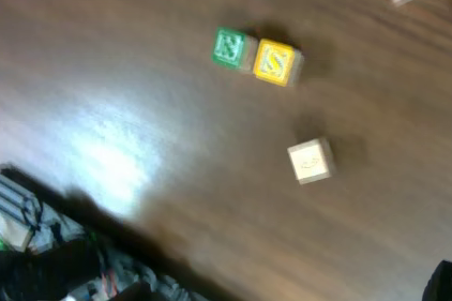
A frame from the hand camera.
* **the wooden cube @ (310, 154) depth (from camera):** 31 cm
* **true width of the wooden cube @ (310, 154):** 4 cm
